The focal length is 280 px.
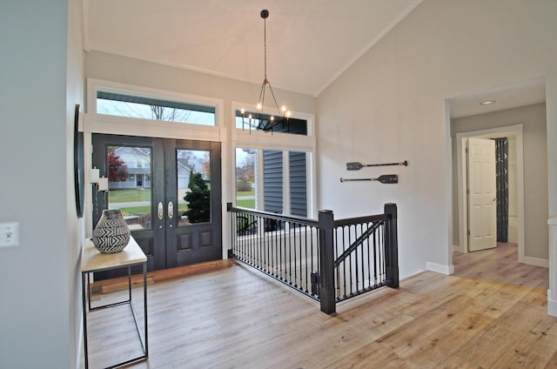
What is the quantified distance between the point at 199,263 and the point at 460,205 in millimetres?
4972

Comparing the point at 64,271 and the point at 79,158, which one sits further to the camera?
the point at 79,158

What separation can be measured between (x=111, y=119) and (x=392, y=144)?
437 cm

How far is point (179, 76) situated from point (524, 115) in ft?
18.7

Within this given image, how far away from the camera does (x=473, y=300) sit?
123 inches

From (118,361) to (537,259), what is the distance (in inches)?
229

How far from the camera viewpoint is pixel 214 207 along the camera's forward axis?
4875 mm

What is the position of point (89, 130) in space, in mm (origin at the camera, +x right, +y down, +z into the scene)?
(-2584, -743, 3807)

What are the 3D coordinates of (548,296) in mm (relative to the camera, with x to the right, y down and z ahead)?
(2762, 1143, 2850)

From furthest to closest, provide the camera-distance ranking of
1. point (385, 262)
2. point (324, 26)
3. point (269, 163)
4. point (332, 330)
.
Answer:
point (269, 163) → point (324, 26) → point (385, 262) → point (332, 330)

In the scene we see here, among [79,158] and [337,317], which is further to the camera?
[337,317]

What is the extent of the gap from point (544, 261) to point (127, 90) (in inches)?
272

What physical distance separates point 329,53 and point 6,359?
5359mm

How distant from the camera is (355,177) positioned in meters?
5.43

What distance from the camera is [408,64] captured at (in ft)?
14.6

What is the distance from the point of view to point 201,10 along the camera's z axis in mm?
3633

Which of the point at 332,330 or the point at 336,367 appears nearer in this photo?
the point at 336,367

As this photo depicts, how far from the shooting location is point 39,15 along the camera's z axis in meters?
1.43

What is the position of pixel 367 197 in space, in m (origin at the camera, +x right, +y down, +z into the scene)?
(1.66, 0.24, 5.20)

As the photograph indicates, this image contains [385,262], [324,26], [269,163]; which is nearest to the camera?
[385,262]

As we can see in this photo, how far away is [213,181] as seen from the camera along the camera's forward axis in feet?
16.0

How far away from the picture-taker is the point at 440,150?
4035mm

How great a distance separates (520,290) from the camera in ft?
11.2
